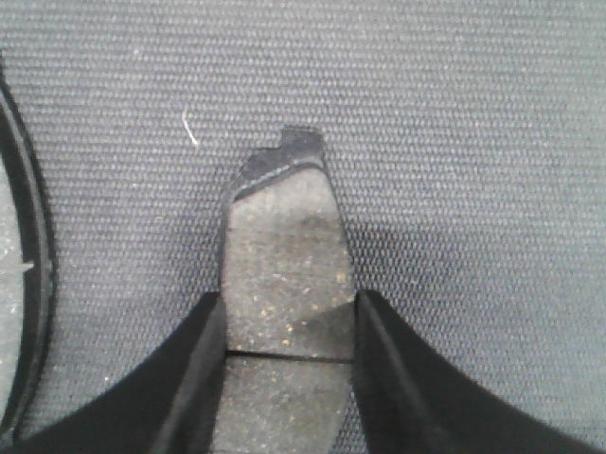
1. Give me the direct distance from the surface at <451, 427> to the surface at <562, 368>.
11.3 centimetres.
2. Estimate the camera's range to the surface at <72, 288>.
14.5 centimetres.
3. Which is closer: the surface at <428, 279>, the surface at <451, 427>?
The surface at <451, 427>.
4. What is the depth value of the surface at <323, 346>?
11.5 centimetres.
5. please estimate depth for the surface at <562, 368>
15.1 centimetres.
6. How long would a straight line from the surface at <428, 279> to the surface at <363, 149> be?
4.5 centimetres.
7. From the viewpoint of this shot, is the surface at <376, 326> under 7 centimetres away? True or false?
False.
8. camera to the surface at <363, 149> distance pls
14.0 centimetres.
